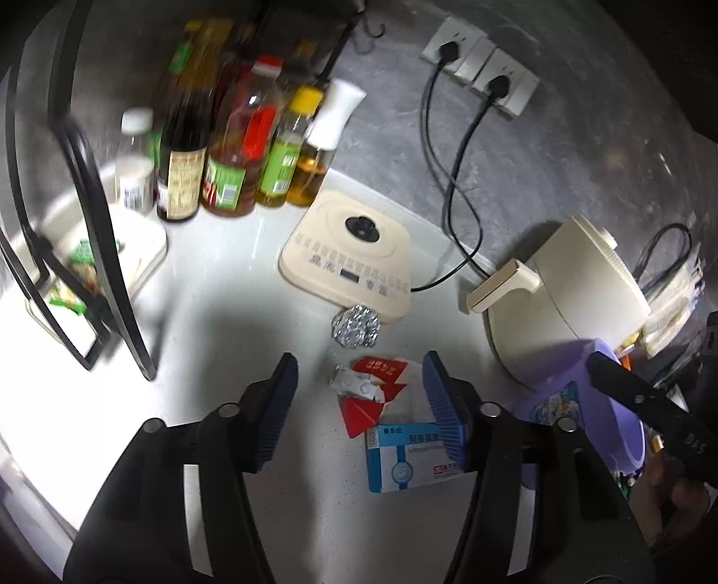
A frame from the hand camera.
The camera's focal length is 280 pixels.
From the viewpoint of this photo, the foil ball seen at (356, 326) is 28.4 cm away.
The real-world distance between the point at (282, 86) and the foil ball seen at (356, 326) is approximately 31.3 cm.
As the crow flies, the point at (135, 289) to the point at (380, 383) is 26.6 cm.
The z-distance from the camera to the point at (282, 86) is 27.4 cm.
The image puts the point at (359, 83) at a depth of 34.8 cm.
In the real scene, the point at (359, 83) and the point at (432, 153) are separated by 16.6 cm, point to point.
